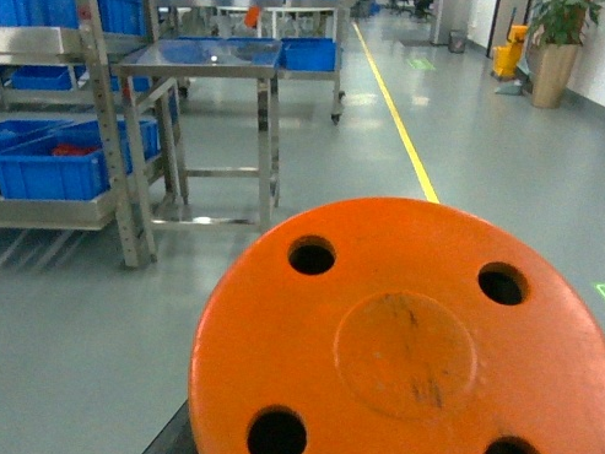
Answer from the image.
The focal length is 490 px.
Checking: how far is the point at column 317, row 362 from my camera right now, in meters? about 0.079 m
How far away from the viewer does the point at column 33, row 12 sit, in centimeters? about 144.3 cm
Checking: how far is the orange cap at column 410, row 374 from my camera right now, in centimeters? about 7.6 cm
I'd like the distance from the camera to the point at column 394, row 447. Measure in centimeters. about 7.1 cm
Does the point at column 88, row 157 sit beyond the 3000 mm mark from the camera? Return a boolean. false
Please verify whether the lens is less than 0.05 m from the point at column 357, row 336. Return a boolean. false
